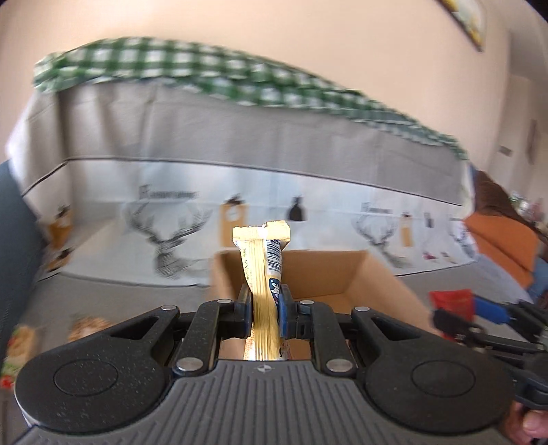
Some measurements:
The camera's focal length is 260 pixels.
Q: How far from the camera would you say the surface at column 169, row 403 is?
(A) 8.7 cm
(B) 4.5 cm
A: (B)
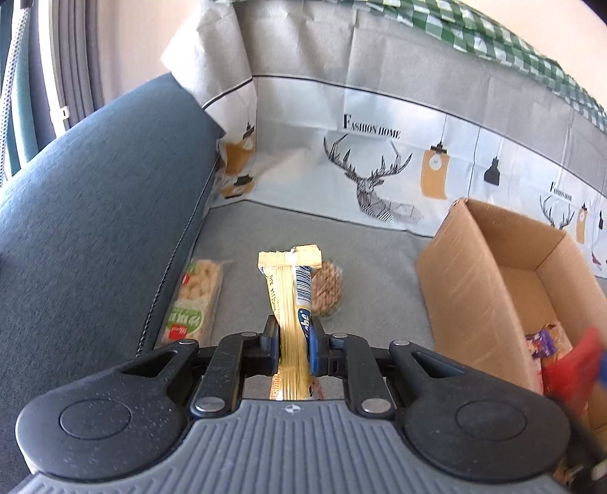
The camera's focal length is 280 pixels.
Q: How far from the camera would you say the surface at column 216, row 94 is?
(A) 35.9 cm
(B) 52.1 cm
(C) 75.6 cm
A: (A)
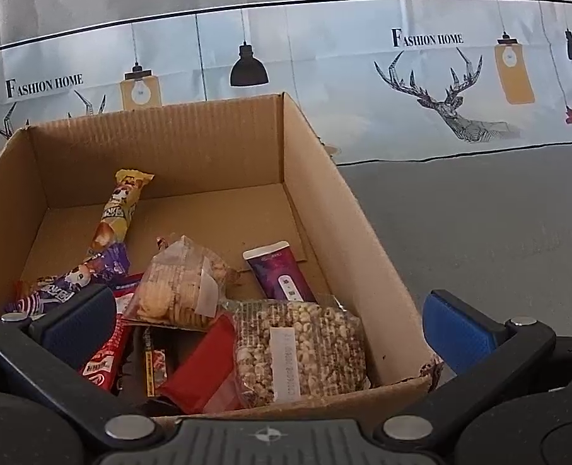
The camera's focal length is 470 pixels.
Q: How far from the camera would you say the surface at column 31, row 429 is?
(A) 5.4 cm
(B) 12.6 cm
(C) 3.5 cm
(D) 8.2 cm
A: (A)
